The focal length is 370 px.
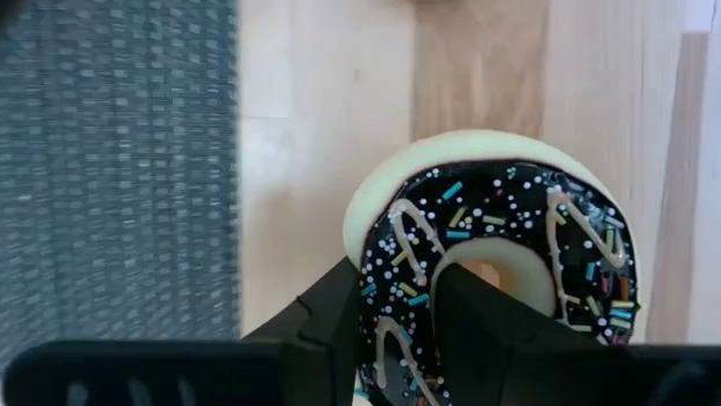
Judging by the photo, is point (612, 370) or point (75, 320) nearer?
point (612, 370)

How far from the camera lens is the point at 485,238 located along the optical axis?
0.088 metres

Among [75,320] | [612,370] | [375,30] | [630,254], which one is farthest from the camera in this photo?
[75,320]

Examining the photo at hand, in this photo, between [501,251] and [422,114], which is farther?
[422,114]

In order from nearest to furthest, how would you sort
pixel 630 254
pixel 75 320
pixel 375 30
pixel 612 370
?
pixel 612 370
pixel 630 254
pixel 375 30
pixel 75 320

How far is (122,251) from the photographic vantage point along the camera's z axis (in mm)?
151

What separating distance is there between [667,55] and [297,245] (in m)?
0.148

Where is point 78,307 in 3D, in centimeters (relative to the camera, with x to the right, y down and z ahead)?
(-11.8, 4.4, 15.5)

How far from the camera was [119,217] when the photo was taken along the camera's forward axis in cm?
14.9

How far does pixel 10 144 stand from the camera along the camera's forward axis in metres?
0.149

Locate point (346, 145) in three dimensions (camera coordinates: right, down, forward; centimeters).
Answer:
(-0.5, -2.1, 13.9)

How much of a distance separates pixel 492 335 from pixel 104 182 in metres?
0.154

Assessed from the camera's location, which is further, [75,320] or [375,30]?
[75,320]

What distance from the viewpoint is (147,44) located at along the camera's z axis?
140mm

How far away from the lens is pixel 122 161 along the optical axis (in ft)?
0.479

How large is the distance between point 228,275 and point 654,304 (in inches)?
6.46

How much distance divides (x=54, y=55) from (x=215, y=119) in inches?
2.64

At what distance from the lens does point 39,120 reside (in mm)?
146

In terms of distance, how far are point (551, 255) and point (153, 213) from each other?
0.463 feet

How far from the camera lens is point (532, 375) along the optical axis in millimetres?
51

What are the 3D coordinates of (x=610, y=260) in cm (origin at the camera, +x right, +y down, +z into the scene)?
(5.9, 1.4, 8.6)

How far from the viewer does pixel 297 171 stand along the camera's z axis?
141mm

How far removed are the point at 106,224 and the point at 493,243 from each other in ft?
0.484
